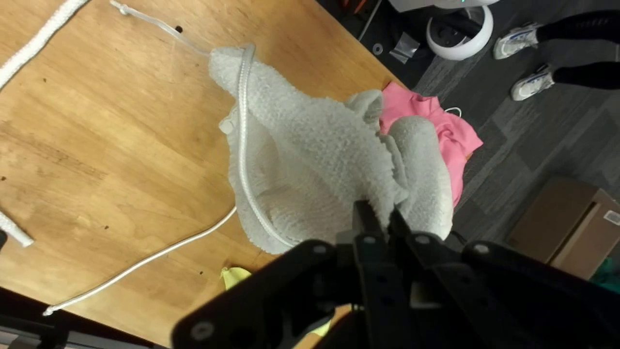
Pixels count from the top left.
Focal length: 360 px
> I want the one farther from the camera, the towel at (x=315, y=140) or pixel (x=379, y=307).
the towel at (x=315, y=140)
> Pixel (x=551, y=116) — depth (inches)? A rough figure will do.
70 in
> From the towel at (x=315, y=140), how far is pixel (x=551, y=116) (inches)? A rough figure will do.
80 in
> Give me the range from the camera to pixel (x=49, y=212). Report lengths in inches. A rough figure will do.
20 in
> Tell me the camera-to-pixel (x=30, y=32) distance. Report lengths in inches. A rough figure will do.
17 in
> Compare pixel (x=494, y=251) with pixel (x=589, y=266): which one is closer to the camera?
pixel (x=494, y=251)
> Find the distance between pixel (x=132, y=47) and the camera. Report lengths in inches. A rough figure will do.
18 in
